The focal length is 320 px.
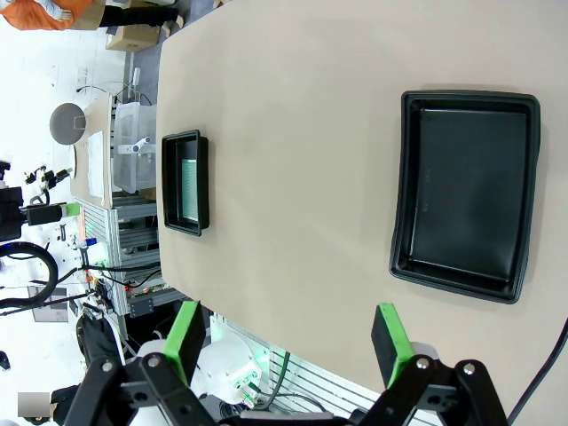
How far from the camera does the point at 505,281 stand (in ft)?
0.84

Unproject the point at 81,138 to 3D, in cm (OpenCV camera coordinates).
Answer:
(-130.7, -54.2, 171.2)

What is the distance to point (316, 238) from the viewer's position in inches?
16.45

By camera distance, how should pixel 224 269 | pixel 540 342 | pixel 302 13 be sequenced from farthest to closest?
pixel 224 269, pixel 302 13, pixel 540 342

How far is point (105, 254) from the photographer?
59.83 inches

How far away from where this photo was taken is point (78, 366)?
7.738ft

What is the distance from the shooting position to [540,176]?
8.88 inches

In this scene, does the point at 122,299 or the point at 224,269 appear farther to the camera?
the point at 122,299

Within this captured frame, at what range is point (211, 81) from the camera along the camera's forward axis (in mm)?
527

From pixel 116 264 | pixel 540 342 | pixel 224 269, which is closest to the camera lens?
pixel 540 342

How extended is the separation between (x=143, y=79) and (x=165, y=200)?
104.37 inches

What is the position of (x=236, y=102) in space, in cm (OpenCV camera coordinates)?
(-7.6, -19.5, 48.9)

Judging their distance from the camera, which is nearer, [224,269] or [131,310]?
[224,269]

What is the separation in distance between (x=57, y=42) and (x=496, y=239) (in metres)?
3.57

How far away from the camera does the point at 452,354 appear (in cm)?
30.4

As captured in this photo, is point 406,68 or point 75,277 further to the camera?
point 75,277

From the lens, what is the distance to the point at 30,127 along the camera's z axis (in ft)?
7.14

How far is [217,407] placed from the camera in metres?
0.87

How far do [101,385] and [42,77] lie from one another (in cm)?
336.7

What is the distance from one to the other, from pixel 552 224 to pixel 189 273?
63.9cm

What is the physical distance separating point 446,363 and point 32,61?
3.52 metres

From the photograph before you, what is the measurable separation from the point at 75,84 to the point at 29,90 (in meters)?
0.50

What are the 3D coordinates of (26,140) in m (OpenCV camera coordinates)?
(-2.374, -0.750, 2.166)
